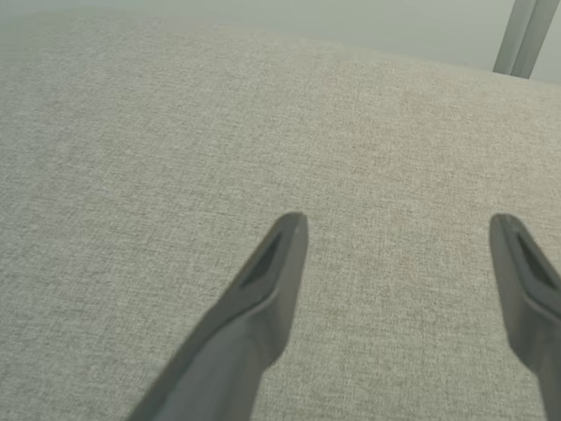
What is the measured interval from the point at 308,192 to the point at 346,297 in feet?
0.233

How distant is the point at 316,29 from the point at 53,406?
699 mm

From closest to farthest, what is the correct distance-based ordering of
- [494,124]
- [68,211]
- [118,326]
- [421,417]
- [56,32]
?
[421,417]
[118,326]
[68,211]
[494,124]
[56,32]

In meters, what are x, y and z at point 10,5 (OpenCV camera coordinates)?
(-0.465, -0.361, 0.889)

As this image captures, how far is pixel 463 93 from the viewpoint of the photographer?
14.24 inches

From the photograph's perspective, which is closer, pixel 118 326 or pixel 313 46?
pixel 118 326

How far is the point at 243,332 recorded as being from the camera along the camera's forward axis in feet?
0.256

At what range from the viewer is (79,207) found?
247 millimetres

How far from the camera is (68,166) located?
271 mm

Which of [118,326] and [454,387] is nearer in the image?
[454,387]

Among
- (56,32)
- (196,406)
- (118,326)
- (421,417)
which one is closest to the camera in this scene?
(196,406)

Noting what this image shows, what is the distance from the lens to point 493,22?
66.4cm

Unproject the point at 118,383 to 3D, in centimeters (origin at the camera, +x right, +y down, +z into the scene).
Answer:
(-5.8, 6.4, 18.3)

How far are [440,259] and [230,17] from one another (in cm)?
68.4

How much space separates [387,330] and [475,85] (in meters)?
0.279

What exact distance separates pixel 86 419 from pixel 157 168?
0.135 metres

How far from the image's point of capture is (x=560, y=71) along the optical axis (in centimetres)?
68.7

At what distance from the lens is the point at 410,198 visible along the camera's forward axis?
0.249m

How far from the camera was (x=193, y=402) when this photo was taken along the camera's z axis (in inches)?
2.68

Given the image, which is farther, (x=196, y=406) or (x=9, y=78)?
(x=9, y=78)

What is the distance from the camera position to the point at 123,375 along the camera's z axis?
184mm

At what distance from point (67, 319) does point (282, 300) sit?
14.5cm

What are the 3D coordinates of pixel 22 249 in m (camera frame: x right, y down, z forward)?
(-0.112, 0.017, 0.228)
